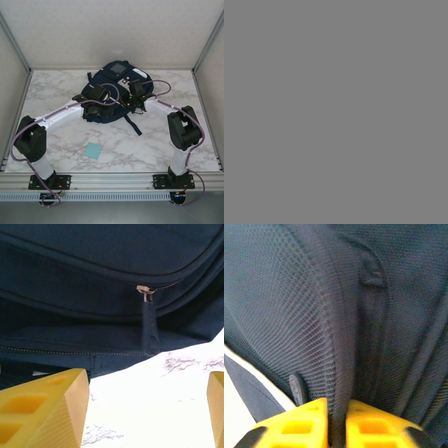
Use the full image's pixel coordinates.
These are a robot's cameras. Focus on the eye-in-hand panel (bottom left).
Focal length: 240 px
lateral correction for the backpack at (75, 232) - left
fingertips to the backpack at (75, 232) along approach axis - 0.051 meters
